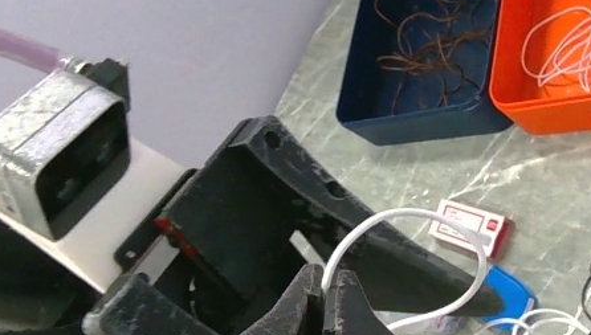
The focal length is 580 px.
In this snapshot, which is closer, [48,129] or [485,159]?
[48,129]

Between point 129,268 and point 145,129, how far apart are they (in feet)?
1.845

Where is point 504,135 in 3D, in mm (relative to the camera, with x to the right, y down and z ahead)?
(192, -30, 516)

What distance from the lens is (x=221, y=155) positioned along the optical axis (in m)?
0.231

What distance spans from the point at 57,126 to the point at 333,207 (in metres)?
0.103

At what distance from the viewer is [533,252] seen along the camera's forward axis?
17.90 inches

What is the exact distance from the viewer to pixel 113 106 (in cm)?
19.1

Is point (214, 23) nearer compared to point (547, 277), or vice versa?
point (547, 277)

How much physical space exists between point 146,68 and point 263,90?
0.163 metres

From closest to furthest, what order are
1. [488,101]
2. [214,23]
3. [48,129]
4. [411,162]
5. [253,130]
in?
1. [48,129]
2. [253,130]
3. [488,101]
4. [411,162]
5. [214,23]

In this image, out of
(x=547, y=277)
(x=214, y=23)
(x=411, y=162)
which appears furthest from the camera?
(x=214, y=23)

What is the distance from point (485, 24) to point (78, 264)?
49.3cm

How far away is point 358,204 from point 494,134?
333 mm

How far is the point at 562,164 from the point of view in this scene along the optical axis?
18.23 inches

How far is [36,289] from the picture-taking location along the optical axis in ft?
0.824

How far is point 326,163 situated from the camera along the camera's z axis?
691mm

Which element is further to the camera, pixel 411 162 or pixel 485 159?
pixel 411 162

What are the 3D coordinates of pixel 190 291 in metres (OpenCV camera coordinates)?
(-0.040, 0.048, 0.225)

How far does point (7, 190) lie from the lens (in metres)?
0.187

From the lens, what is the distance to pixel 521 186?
485 mm

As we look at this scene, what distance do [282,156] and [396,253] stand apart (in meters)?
0.060

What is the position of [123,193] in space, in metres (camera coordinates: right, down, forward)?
(-0.062, 0.010, 0.215)

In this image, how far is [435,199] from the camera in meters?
0.550
